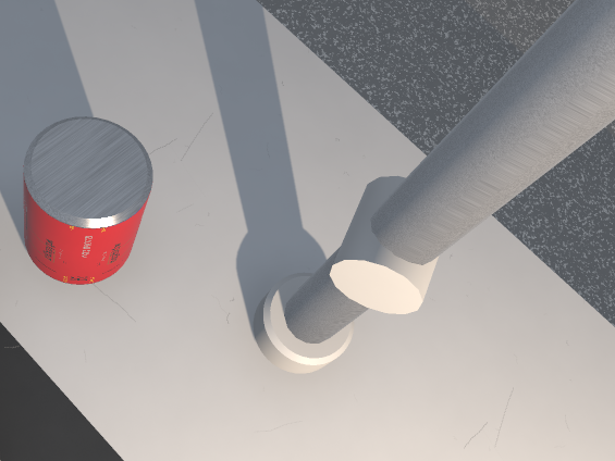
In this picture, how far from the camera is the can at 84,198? Roughly 44.0 centimeters.
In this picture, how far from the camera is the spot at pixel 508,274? Roughly 65.5 centimeters.
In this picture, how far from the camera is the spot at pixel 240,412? Roughly 53.2 centimeters.
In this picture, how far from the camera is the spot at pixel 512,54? Roughly 166.8 centimeters.
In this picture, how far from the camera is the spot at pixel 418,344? Roughly 59.9 centimeters.
